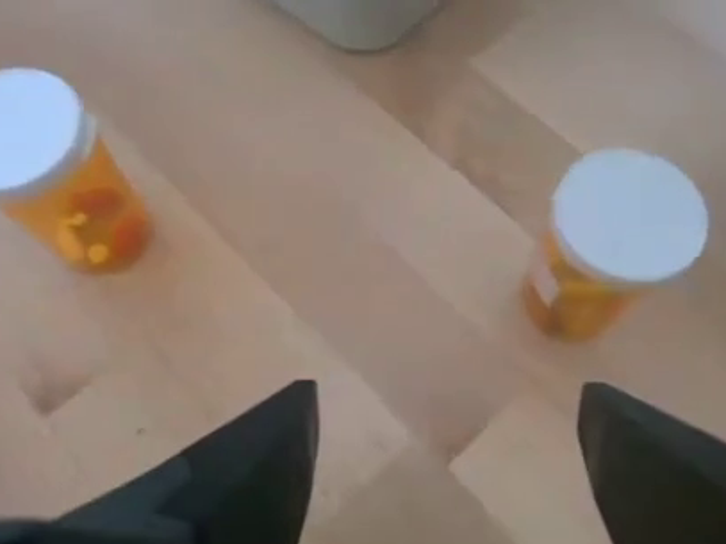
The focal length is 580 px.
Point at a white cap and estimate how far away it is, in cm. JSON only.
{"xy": [630, 211], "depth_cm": 17.5}
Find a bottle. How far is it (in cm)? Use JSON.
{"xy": [18, 145], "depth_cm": 18.3}
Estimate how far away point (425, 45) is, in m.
0.285
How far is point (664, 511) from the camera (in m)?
0.078
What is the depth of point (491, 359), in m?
0.224
